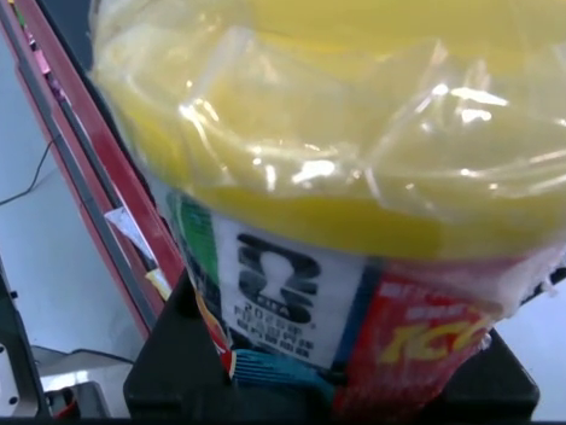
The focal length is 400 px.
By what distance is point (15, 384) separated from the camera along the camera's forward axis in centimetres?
39.0

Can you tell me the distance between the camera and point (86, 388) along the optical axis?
87.5 cm

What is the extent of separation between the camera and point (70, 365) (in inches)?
34.87

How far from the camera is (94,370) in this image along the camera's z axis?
89.4 cm

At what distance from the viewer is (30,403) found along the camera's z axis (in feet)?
1.27

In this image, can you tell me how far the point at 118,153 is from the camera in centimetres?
40.4
